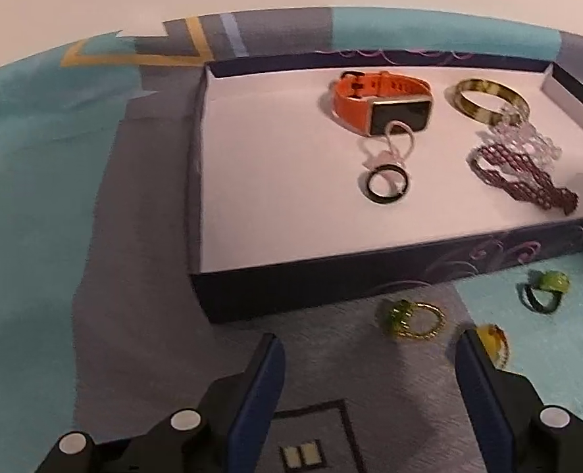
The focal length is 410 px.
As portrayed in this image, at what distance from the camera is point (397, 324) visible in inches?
5.91

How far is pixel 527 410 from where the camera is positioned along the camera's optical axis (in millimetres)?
71

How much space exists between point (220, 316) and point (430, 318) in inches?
3.33

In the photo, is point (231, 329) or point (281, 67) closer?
point (231, 329)

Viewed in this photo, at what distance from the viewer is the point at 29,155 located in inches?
9.99

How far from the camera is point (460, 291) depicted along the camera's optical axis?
165 mm

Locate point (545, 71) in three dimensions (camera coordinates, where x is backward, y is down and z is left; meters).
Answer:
(-0.290, -0.152, -0.222)

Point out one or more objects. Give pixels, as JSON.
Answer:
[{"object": "teal-and-grey sheet", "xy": [3, 340]}]

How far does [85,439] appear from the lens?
72mm

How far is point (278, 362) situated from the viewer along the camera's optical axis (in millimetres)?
115

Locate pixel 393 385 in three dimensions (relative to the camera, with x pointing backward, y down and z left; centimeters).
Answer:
(-13.9, 5.5, -3.6)

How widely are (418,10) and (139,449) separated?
38.2cm

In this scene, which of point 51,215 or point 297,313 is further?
point 51,215

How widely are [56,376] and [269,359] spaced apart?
103mm

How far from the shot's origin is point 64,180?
0.748ft

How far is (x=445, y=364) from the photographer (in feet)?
0.468

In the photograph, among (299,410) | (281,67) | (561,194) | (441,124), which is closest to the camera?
(299,410)

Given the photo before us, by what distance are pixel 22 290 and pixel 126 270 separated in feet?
0.201
